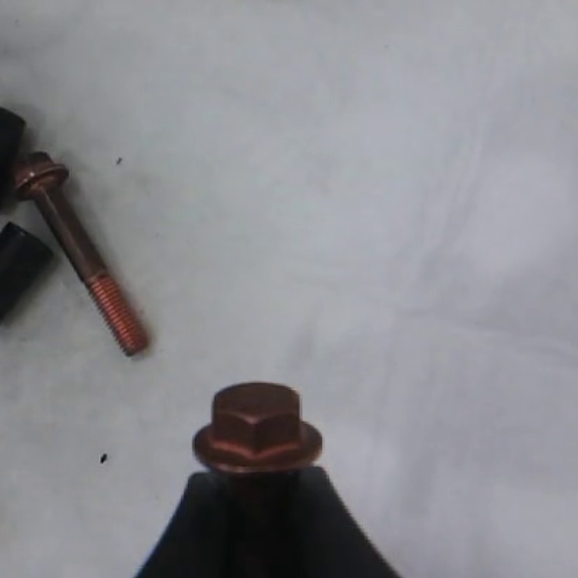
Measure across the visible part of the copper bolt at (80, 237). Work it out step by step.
True span: about 7.0 cm
Opposite edges: (25, 157), (148, 337)
Span in pixels = sqrt((148 - 25)^2 + (337 - 157)^2) = 218 px
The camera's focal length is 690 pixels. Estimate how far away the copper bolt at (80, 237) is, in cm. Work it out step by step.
Distance = focal length * true span / span in pixels = 690 * 7.0 / 218 = 22.2 cm
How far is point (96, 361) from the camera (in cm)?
23.2
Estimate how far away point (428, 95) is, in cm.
23.4
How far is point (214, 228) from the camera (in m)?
0.234
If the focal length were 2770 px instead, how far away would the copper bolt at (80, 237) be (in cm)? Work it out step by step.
Distance = focal length * true span / span in pixels = 2770 * 7.0 / 218 = 88.9 cm
